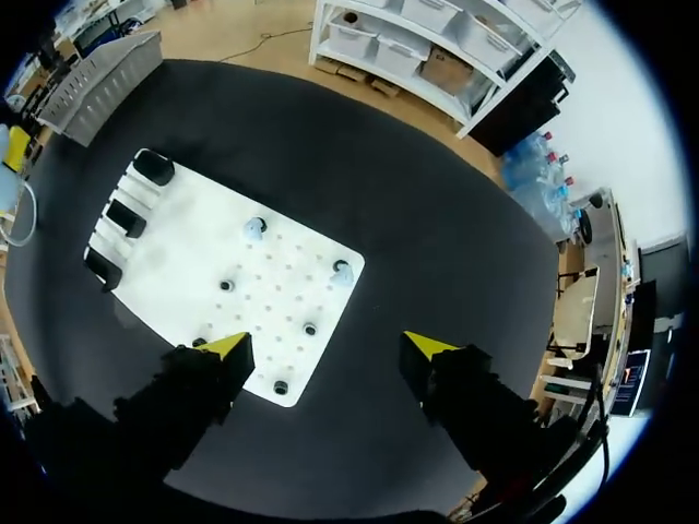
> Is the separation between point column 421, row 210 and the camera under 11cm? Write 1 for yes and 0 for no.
0
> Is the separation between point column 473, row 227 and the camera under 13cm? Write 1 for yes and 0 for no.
0
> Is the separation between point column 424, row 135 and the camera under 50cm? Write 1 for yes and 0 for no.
1
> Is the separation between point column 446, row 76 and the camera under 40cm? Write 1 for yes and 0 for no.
0
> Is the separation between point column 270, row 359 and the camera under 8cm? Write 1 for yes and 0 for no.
0
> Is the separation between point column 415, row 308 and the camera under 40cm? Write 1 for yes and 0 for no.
1
